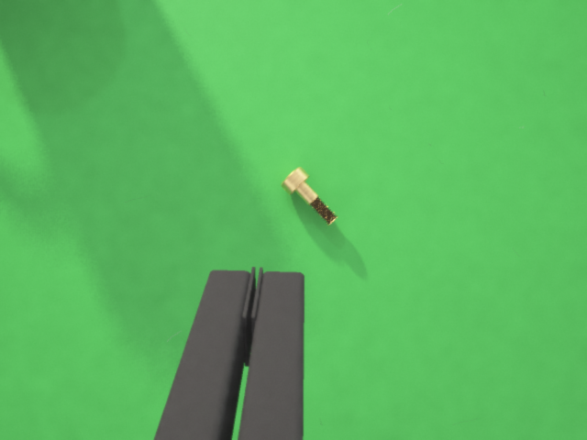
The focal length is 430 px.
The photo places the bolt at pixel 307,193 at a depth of 23.2 centimetres.
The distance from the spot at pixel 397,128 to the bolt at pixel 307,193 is 6.3 centimetres.
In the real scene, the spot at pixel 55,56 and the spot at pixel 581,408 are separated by 35.3 centimetres, point to point.
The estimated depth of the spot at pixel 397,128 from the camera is 24.2 centimetres.
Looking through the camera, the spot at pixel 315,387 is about 24.3 centimetres away.
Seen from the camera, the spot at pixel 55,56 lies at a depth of 24.7 centimetres.
